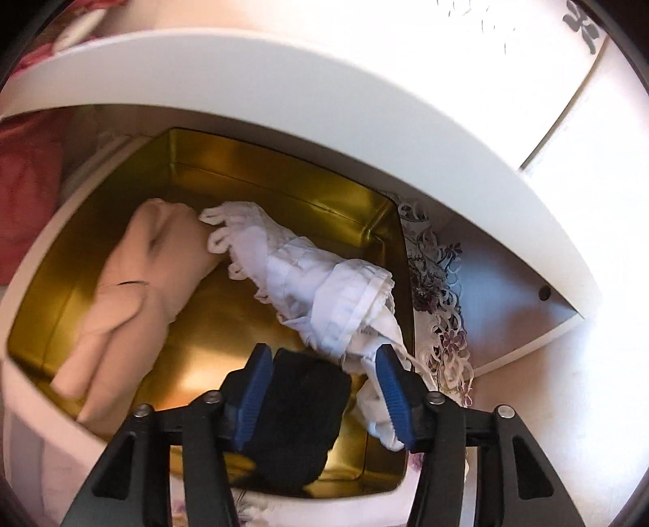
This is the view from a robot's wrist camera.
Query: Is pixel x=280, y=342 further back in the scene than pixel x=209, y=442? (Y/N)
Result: Y
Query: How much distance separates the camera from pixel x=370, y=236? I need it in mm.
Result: Depth: 324 mm.
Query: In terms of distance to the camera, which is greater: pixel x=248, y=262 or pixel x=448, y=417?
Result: Pixel x=248, y=262 lies farther out.
